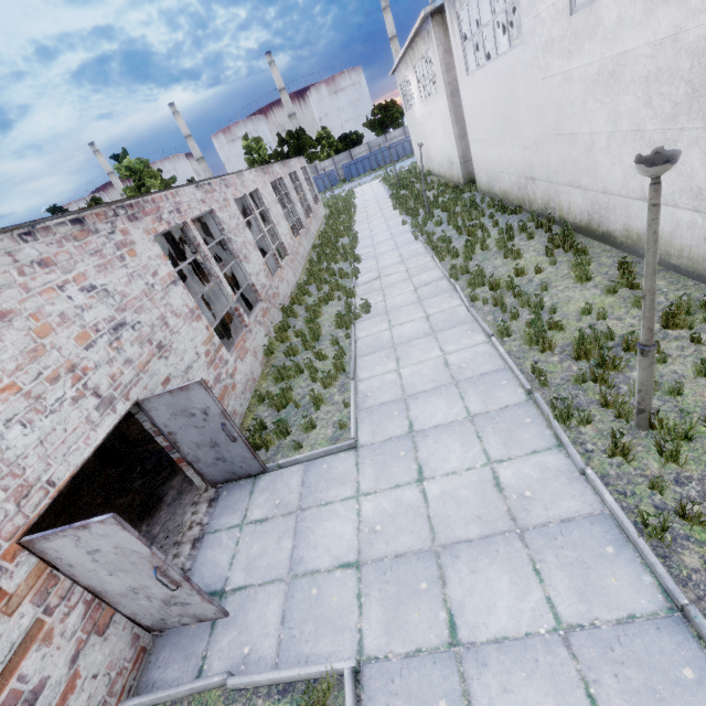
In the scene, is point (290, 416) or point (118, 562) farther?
point (290, 416)

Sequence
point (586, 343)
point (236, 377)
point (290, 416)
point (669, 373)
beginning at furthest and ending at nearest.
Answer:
1. point (236, 377)
2. point (290, 416)
3. point (586, 343)
4. point (669, 373)

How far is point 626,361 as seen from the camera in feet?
18.6

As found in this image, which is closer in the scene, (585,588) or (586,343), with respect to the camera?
(585,588)

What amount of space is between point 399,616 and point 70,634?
357cm

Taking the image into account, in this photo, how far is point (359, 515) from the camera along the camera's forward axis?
510cm

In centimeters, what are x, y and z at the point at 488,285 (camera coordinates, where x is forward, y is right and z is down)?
(906, 347, -174)

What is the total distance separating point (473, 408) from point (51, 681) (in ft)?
20.0

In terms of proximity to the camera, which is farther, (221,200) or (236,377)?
(221,200)

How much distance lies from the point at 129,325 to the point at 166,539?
3656 mm

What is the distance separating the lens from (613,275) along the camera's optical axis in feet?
25.5

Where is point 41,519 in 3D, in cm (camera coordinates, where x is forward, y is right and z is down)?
(782, -691, 368)

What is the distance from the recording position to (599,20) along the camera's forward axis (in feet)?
22.6

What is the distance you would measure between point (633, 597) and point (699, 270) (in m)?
6.19

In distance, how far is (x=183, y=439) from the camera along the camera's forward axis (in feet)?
19.8

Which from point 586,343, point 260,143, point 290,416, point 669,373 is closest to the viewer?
point 669,373

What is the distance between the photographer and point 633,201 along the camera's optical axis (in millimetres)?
7551

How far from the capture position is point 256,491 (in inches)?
246

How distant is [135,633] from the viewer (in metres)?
4.46

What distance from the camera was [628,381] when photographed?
533 cm

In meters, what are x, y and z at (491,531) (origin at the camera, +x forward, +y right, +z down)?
(4.26, 1.67, 2.15)

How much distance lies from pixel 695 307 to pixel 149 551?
29.1 feet

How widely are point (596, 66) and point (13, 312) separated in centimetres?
1115
